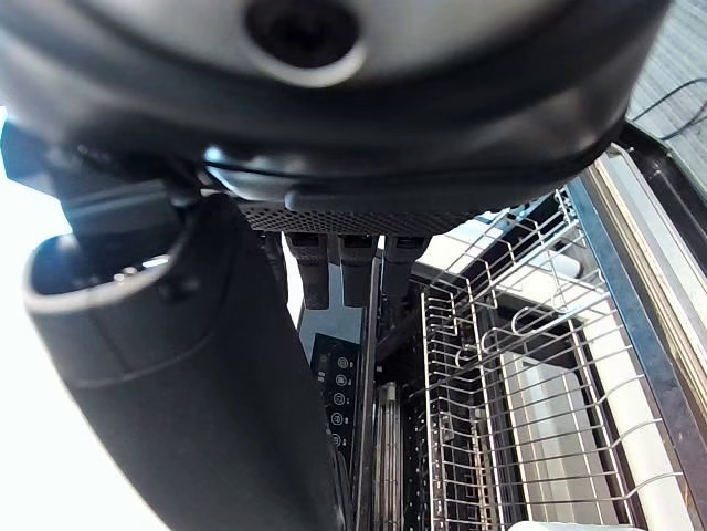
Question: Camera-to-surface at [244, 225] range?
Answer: 6.1 centimeters

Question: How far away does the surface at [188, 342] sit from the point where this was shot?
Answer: 4.8 centimeters

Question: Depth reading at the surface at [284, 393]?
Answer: 6.5 centimeters

